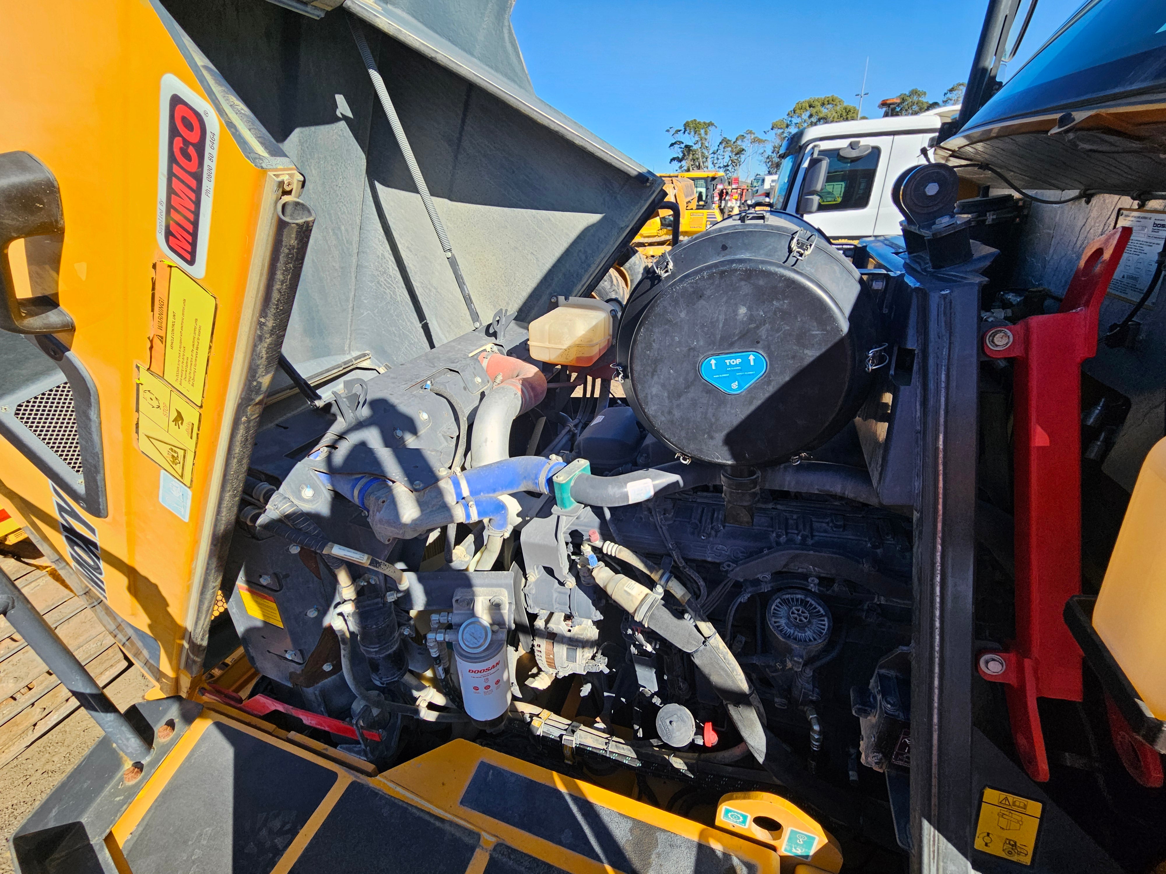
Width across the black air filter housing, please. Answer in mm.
roughly 355 millimeters
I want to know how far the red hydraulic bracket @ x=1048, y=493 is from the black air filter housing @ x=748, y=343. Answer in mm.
roughly 394 millimeters
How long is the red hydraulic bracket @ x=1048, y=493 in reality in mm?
roughly 625 millimeters
